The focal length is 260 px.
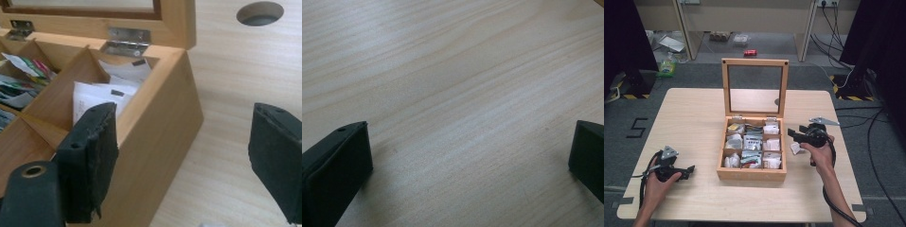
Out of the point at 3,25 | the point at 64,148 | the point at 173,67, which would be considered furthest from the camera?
the point at 3,25

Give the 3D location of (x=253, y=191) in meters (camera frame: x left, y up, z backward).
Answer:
(-0.067, -0.051, -0.168)

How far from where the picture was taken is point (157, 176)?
0.17 meters

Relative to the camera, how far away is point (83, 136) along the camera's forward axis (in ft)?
0.25

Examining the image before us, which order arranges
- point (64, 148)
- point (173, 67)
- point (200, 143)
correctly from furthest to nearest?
1. point (200, 143)
2. point (173, 67)
3. point (64, 148)

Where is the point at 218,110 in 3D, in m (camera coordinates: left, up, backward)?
(-0.056, 0.003, -0.216)

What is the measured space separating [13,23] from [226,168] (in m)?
0.24

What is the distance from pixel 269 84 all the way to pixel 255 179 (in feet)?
0.29

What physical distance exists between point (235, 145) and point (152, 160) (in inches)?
2.82

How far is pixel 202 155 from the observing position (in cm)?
19.5

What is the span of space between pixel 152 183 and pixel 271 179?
0.09 m

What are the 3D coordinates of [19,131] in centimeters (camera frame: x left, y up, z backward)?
(8.3, -1.2, -16.7)

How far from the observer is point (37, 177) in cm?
6.4

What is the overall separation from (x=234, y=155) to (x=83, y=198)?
0.457ft

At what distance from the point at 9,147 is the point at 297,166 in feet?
0.52

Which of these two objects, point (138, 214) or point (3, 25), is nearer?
point (138, 214)

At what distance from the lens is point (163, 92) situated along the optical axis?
148mm

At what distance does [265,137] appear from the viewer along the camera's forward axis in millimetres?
85

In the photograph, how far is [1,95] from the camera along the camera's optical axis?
18.3 centimetres

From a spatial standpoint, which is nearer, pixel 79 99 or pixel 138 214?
pixel 138 214

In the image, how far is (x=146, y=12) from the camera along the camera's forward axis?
166 mm

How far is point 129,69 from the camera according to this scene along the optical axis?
18.1 centimetres

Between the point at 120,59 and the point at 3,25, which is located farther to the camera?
the point at 3,25
